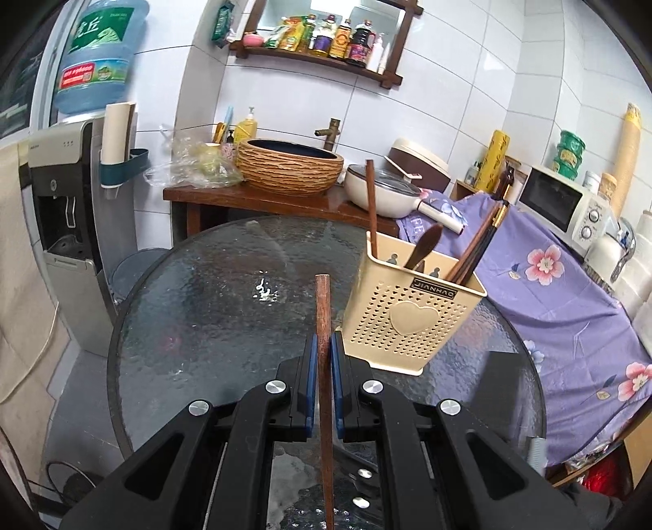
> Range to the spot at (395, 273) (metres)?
0.233 m
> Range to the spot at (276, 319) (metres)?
0.351 m
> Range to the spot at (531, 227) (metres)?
0.737 m
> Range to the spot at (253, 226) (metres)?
0.569 m
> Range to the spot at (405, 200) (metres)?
0.777 m
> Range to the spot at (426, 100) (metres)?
0.938 m
